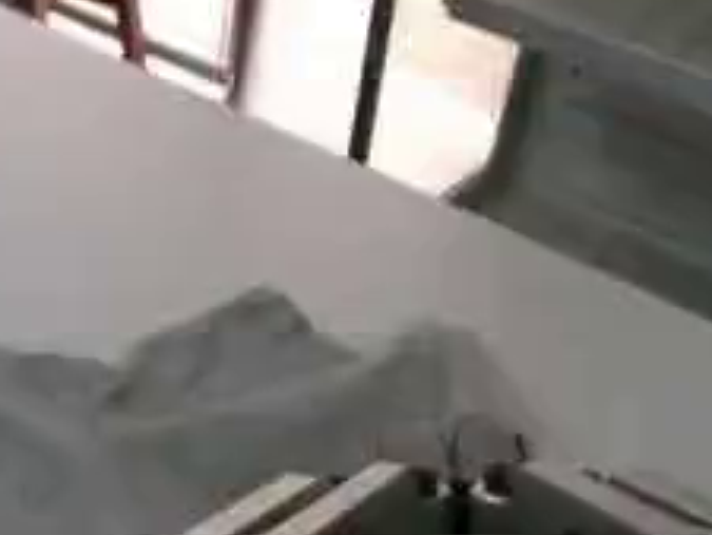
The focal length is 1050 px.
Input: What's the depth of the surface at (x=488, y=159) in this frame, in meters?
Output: 1.508
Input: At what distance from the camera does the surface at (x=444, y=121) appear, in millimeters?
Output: 1838
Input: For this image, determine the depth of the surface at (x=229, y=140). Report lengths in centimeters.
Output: 55.9
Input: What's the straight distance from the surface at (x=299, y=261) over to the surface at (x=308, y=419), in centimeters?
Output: 11.9
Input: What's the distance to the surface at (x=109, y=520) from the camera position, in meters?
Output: 0.329
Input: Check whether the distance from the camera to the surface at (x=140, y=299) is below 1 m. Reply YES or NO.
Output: YES.
